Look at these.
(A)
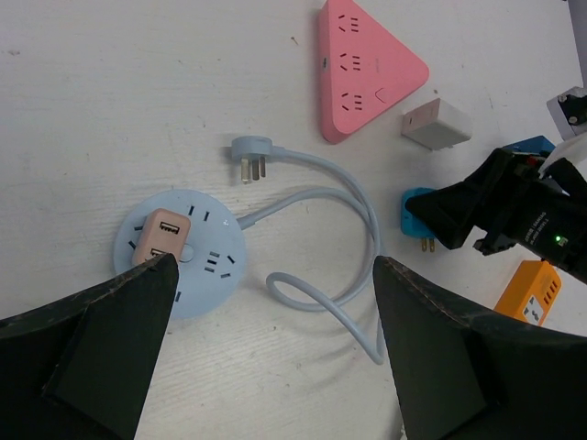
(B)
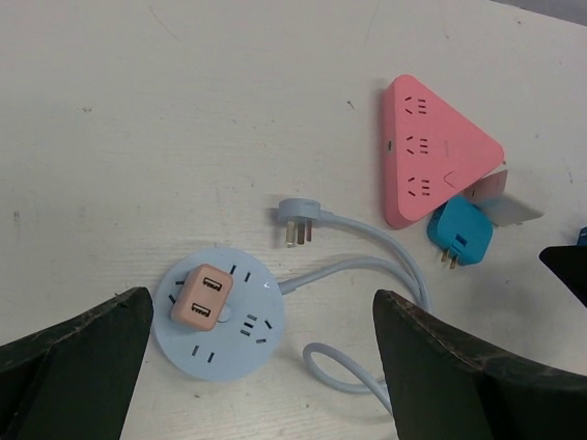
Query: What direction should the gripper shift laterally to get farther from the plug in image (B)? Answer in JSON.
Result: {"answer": "left"}
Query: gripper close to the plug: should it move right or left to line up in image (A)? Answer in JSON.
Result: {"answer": "left"}
